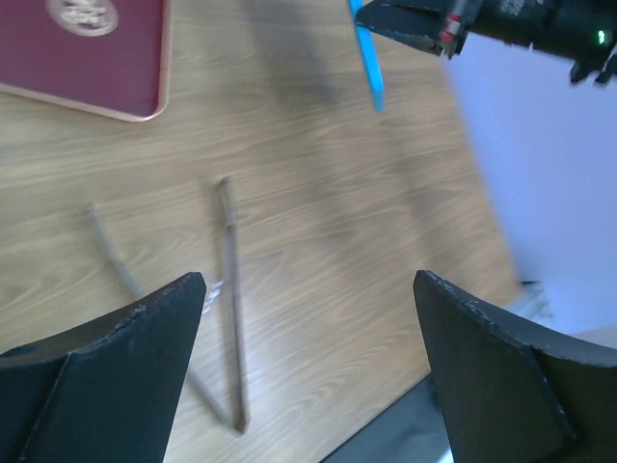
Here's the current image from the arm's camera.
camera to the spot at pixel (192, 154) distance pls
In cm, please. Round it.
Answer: 43cm or so.
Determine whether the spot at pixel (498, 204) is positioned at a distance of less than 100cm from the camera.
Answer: Yes
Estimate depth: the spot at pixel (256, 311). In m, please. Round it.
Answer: I'd estimate 0.44m.
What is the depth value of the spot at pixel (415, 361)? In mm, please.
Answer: Its depth is about 566mm.
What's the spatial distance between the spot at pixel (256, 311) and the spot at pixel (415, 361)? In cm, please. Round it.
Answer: Looks like 28cm.
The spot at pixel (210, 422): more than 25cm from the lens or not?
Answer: Yes
